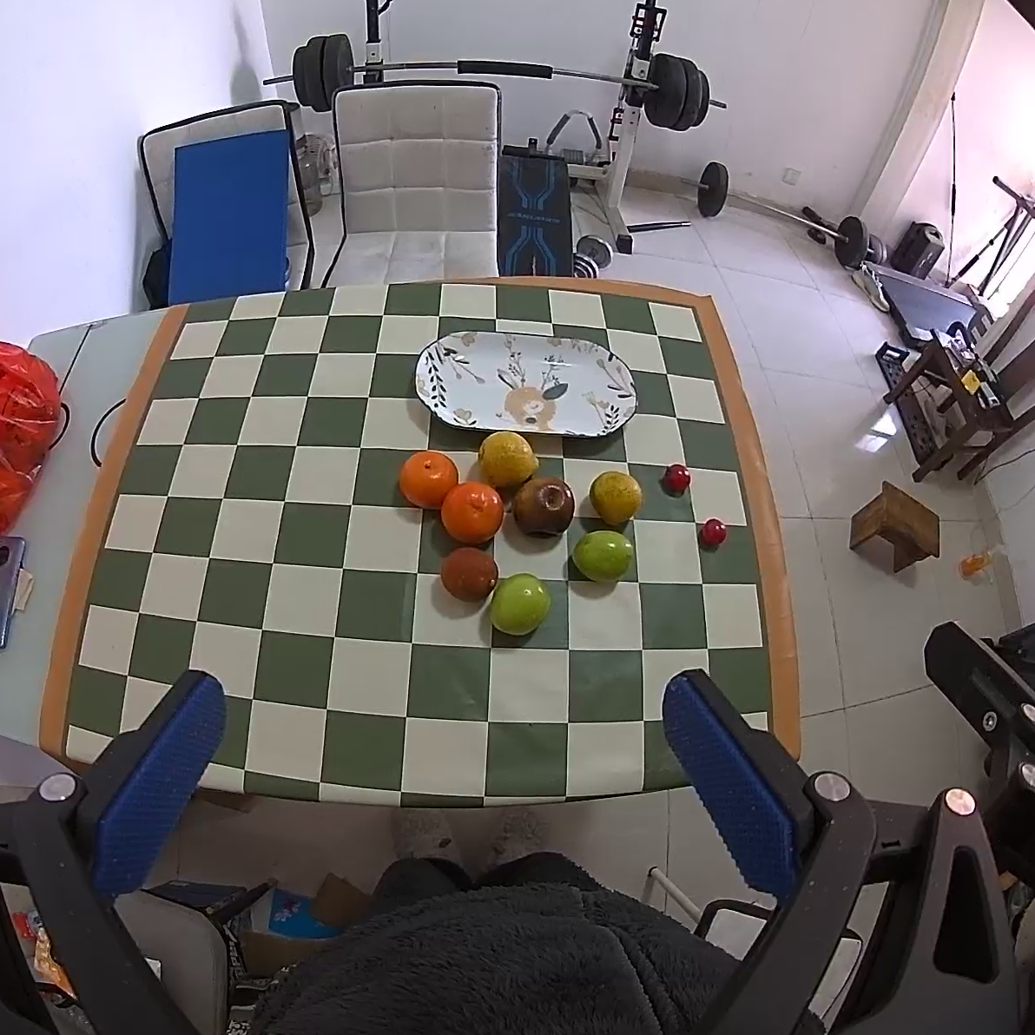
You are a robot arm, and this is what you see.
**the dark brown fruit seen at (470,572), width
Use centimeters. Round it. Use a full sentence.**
The width across the dark brown fruit seen at (470,572) works out to 6cm.

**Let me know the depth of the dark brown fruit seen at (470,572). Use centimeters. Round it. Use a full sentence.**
The dark brown fruit seen at (470,572) lies at roughly 52cm from the camera.

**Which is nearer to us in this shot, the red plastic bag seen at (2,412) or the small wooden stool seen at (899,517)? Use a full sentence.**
For the red plastic bag seen at (2,412) versus the small wooden stool seen at (899,517), closer to the camera is the red plastic bag.

